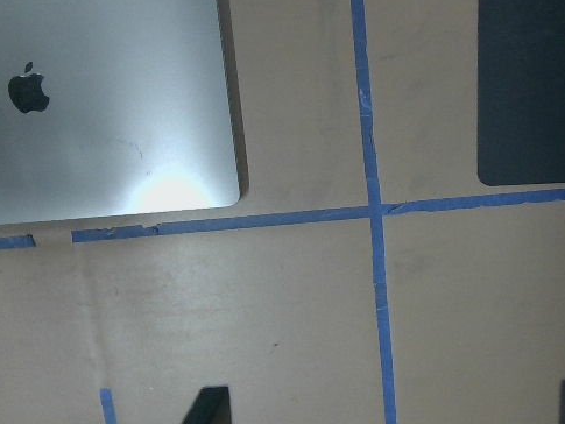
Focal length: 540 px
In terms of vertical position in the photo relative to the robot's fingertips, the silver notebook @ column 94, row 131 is further up.
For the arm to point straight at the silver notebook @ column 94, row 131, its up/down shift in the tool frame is 8.2cm up.
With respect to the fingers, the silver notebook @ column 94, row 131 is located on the left.
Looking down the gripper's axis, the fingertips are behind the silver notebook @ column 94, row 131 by 27.3cm.
